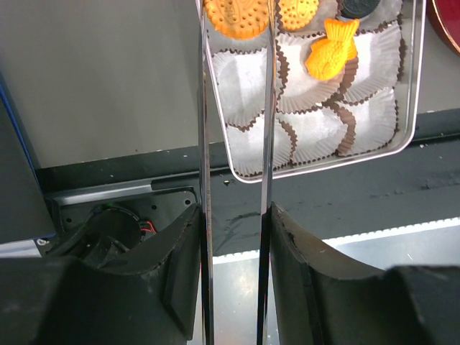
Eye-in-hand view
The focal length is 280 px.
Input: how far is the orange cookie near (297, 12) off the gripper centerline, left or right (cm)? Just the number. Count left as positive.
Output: -5.5
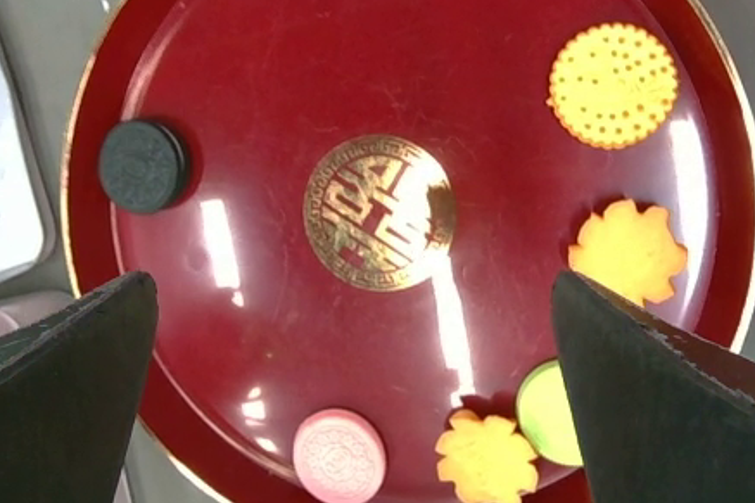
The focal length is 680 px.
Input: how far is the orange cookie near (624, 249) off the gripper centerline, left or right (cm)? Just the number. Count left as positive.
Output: -10.3
